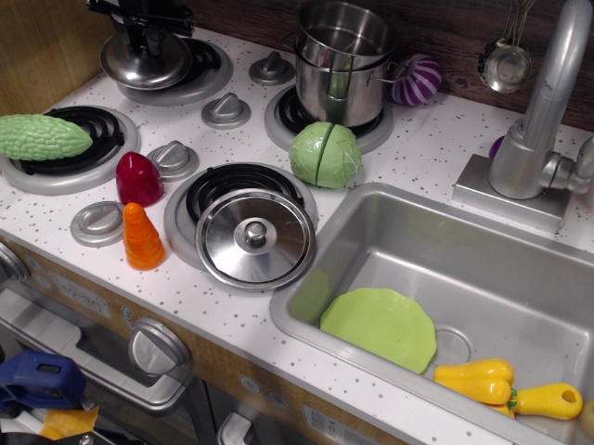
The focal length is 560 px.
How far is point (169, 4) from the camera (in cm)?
52.1
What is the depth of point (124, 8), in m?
0.51
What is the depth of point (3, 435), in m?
0.26
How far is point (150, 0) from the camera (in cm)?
50.9
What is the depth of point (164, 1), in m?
0.52
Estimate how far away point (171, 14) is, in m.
0.52
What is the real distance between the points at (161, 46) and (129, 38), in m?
0.03
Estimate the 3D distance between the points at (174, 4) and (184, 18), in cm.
1.8
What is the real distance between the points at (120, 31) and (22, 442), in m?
0.41
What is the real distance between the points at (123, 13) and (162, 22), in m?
0.04
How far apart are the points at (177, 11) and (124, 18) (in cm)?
5.3
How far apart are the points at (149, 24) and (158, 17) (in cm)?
1.9
